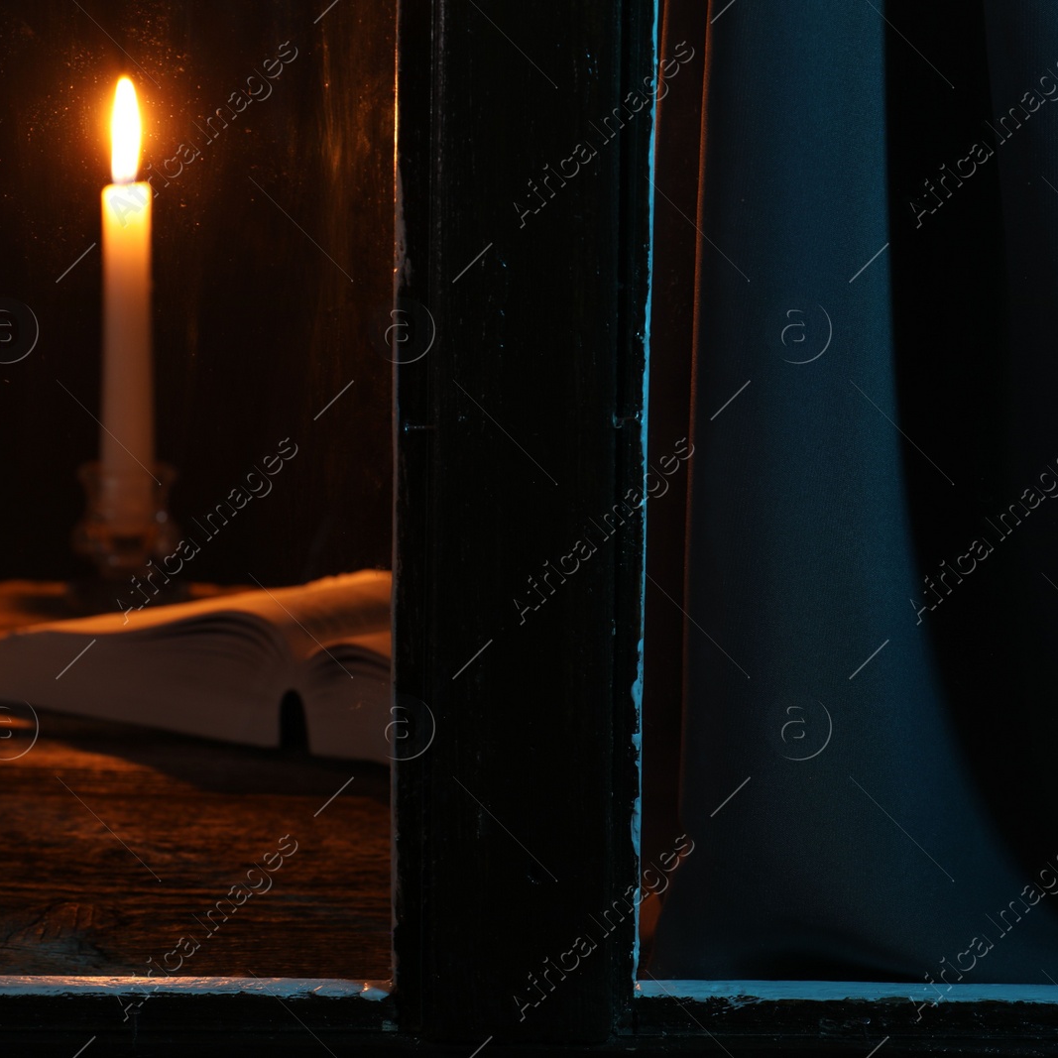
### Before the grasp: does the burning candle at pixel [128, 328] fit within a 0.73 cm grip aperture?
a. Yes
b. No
b.

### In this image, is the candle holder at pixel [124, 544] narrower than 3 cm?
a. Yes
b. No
b.

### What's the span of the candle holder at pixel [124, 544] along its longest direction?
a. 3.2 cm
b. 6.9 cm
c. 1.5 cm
b.

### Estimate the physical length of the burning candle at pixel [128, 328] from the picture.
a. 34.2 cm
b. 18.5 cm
b.

